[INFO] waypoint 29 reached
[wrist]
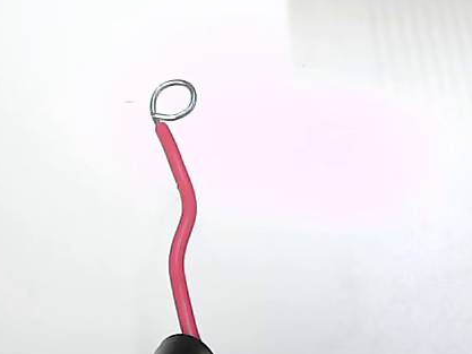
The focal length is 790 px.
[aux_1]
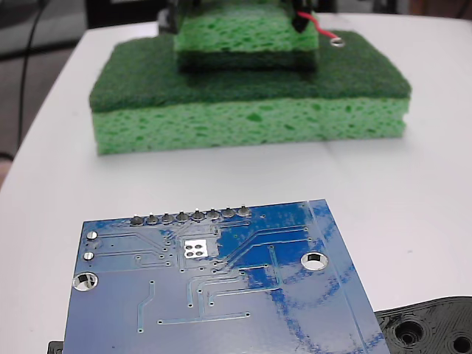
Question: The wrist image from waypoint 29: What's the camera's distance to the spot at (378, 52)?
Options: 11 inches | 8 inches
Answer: 11 inches

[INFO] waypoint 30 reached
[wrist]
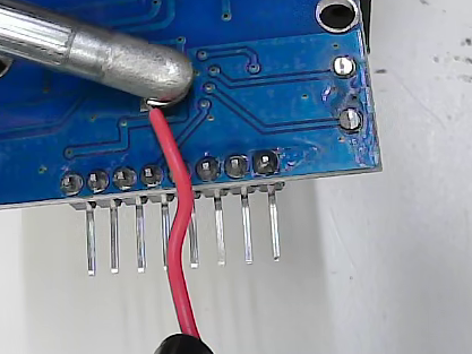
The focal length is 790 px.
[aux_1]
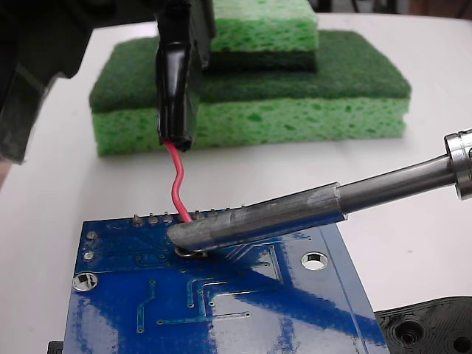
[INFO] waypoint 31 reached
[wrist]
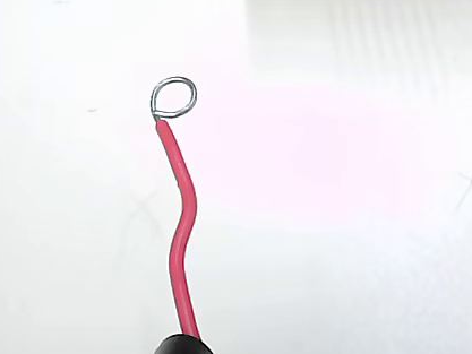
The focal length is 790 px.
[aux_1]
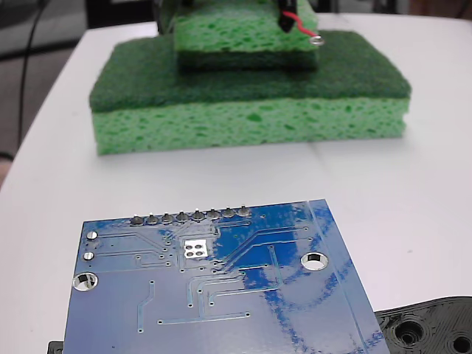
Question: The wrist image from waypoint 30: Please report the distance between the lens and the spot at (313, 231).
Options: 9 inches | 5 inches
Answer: 9 inches

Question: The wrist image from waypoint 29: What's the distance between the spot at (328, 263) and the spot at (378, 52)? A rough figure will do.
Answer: 3 inches

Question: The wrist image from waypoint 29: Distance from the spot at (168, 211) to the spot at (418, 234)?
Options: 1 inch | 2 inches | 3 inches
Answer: 3 inches

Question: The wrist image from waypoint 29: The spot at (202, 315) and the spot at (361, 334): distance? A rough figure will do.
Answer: 2 inches

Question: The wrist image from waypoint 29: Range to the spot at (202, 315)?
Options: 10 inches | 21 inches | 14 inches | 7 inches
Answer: 10 inches

